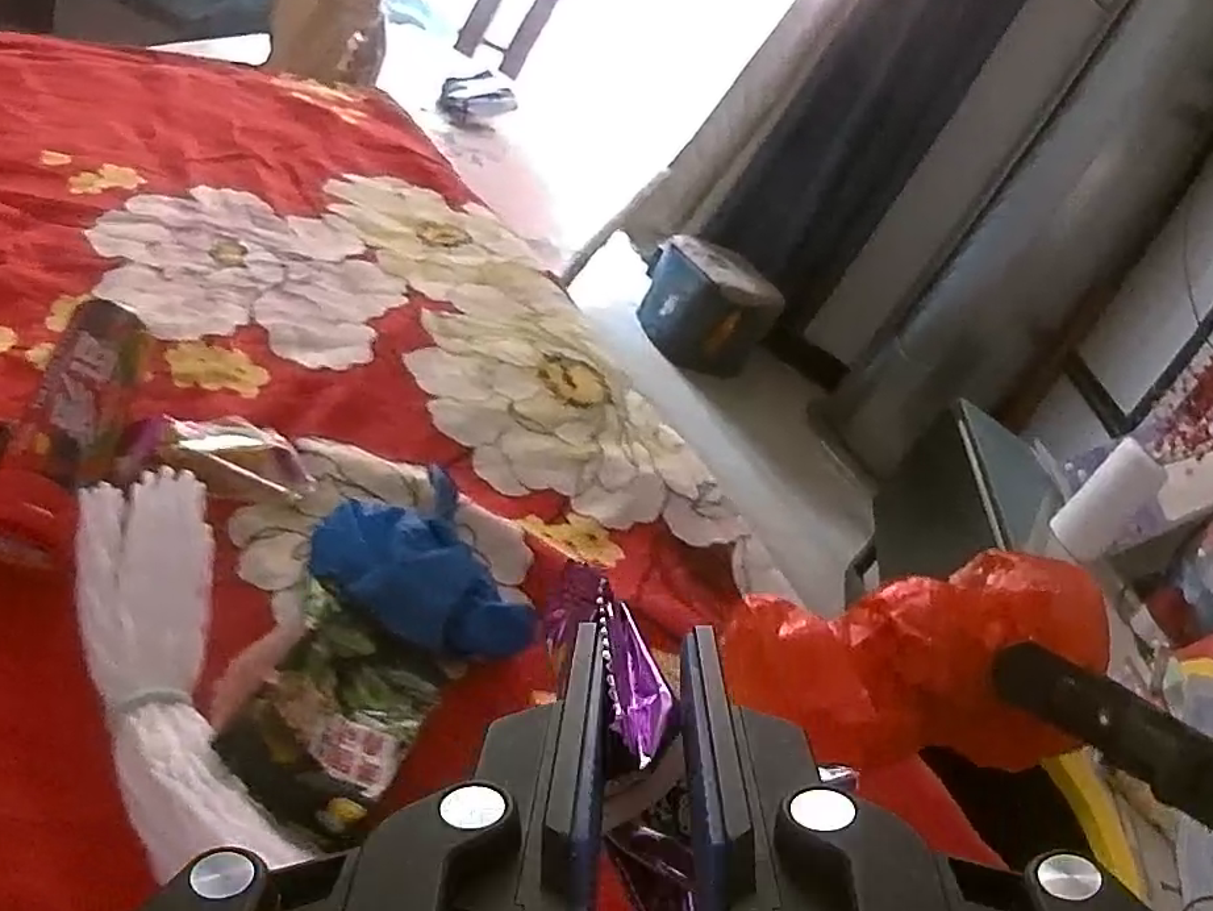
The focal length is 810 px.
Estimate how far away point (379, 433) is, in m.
0.32
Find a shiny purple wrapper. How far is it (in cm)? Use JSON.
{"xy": [633, 708], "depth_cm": 11.7}
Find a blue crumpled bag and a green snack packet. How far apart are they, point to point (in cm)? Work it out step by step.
Blue crumpled bag: pixel (416, 577), depth ≈ 24.1 cm
Green snack packet: pixel (337, 722), depth ≈ 19.5 cm
Offset across the image ≈ 3.5 cm
Depth offset = 24.1 - 19.5 = 4.6 cm
Total distance = sqrt(offset across the image^2 + depth offset^2) = sqrt(3.5^2 + 4.6^2) = 5.8 cm
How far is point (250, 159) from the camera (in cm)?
44.0
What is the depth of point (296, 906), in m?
0.07
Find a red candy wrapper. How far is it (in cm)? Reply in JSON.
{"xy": [87, 392], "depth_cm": 20.5}
